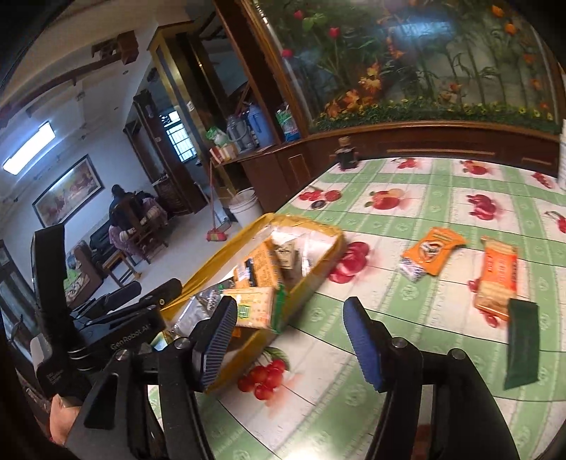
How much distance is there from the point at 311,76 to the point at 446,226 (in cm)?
136.6

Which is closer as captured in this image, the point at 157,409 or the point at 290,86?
the point at 157,409

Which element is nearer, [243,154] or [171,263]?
[243,154]

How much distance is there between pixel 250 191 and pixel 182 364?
213.2 cm

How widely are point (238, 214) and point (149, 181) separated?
3606 millimetres

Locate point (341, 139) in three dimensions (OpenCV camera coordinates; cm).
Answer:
(15.6, -30.7, 57.7)

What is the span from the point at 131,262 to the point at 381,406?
149.91 inches

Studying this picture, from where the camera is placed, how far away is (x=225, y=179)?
218.9 centimetres

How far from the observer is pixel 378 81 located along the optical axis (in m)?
0.895

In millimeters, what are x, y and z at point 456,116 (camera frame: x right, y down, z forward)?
(895, -681, 753)

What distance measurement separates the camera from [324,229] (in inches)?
13.79

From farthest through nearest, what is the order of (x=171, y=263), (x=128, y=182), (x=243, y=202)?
(x=128, y=182) > (x=171, y=263) > (x=243, y=202)

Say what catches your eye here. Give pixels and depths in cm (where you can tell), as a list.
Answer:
- tray (319, 279): 29.3 cm
- orange sachet (432, 250): 25.1 cm
- dark green packet (523, 343)
- orange biscuit pack (497, 275)
- small candy (412, 270): 23.9 cm

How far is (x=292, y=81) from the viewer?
120.4cm

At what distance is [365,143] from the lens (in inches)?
46.32

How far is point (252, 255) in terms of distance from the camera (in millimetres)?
294

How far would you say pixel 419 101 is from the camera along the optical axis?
85.9 centimetres

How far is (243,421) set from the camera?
0.572 feet
